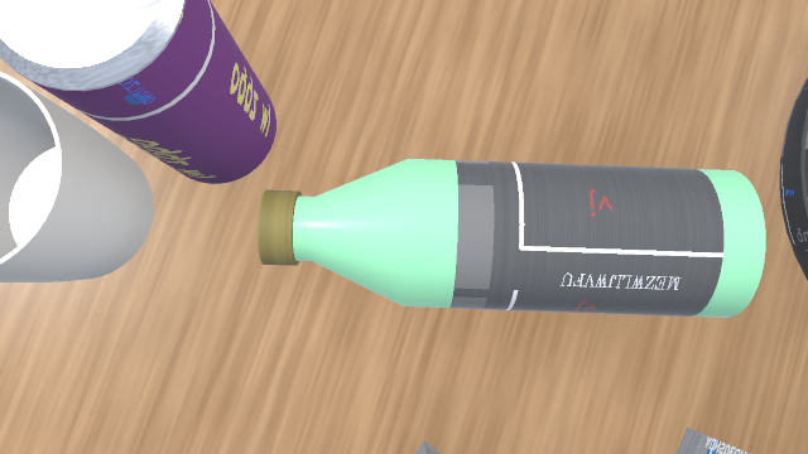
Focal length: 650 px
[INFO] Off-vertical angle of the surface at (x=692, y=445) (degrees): 0
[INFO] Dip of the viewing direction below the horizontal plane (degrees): 83
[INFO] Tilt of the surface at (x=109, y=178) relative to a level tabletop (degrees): 88
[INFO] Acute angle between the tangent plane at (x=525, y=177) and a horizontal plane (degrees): 43
